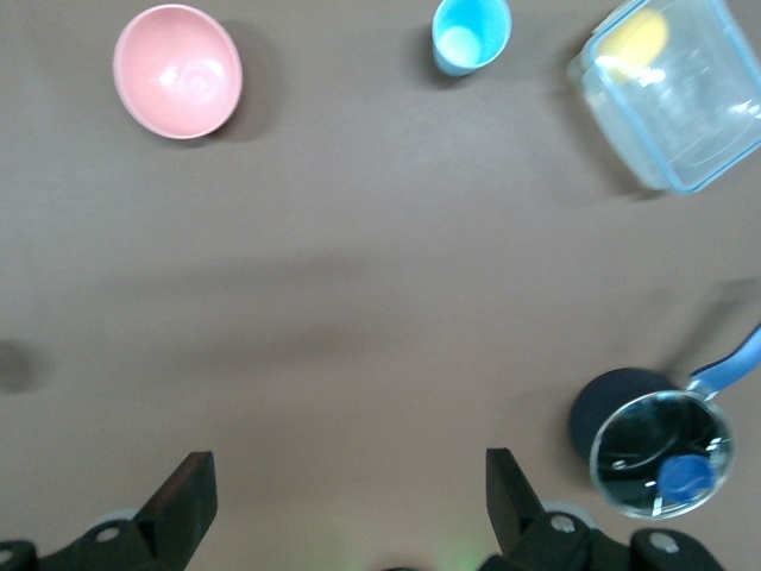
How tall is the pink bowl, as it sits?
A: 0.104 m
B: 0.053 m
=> B
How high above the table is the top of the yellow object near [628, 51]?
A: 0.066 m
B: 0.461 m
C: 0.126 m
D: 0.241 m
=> A
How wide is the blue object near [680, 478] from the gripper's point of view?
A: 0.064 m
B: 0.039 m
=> A
